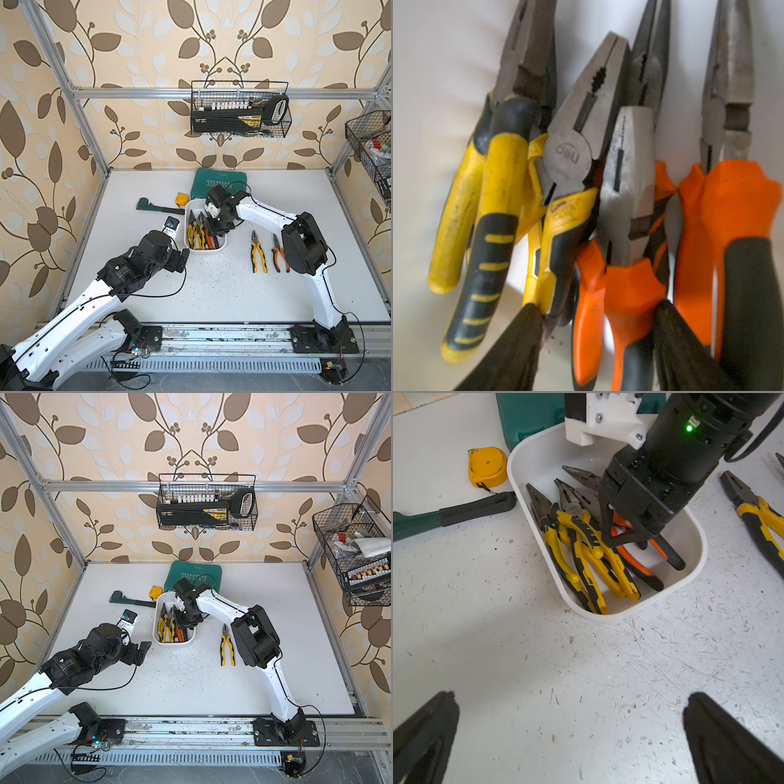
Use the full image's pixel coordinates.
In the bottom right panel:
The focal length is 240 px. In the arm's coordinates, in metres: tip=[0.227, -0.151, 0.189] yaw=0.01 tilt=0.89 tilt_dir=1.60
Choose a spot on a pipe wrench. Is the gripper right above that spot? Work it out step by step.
Pipe wrench: pixel (408, 520)
Where the gripper would land: (577, 690)
Offset right in the image ≈ -0.232 m
Offset up in the image ≈ 0.200 m
Image right, in the arm's axes = (cos(yaw), sin(yaw)) = (cos(0.01), sin(0.01)) = (1.000, 0.010)
Image up, in the arm's axes = (-sin(yaw), cos(yaw)) = (-0.010, 1.000)
Move = offset right × image right + offset up × image up = -0.232 × (1.000, 0.010) + 0.200 × (-0.010, 1.000) = (-0.234, 0.198) m
New position = tip + move = (0.227, -0.151) + (-0.234, 0.198) = (-0.007, 0.047) m
Length of the move = √((-0.234)² + 0.198²) = 0.307 m
Lined up (within 0.02 m)? 0.307 ≥ 0.02, so no
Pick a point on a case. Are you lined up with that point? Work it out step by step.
Case: pixel (527, 403)
Where the gripper would land: (577, 690)
Offset right in the image ≈ -0.068 m
Offset up in the image ≈ 0.357 m
Image right, in the arm's axes = (cos(yaw), sin(yaw)) = (cos(0.01), sin(0.01)) = (1.000, 0.010)
Image up, in the arm's axes = (-sin(yaw), cos(yaw)) = (-0.010, 1.000)
Move = offset right × image right + offset up × image up = -0.068 × (1.000, 0.010) + 0.357 × (-0.010, 1.000) = (-0.072, 0.356) m
New position = tip + move = (0.227, -0.151) + (-0.072, 0.356) = (0.155, 0.205) m
Length of the move = √((-0.072)² + 0.356²) = 0.363 m
Lined up (within 0.02 m)? 0.363 ≥ 0.02, so no
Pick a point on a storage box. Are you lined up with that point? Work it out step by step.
Storage box: pixel (693, 533)
Where the gripper would land: (577, 690)
Offset right in the image ≈ 0.127 m
Offset up in the image ≈ 0.143 m
Image right, in the arm's axes = (cos(yaw), sin(yaw)) = (cos(0.01), sin(0.01)) = (1.000, 0.010)
Image up, in the arm's axes = (-sin(yaw), cos(yaw)) = (-0.010, 1.000)
Move = offset right × image right + offset up × image up = 0.127 × (1.000, 0.010) + 0.143 × (-0.010, 1.000) = (0.126, 0.144) m
New position = tip + move = (0.227, -0.151) + (0.126, 0.144) = (0.353, -0.007) m
Length of the move = √(0.126² + 0.144²) = 0.191 m
Lined up (within 0.02 m)? 0.191 ≥ 0.02, so no
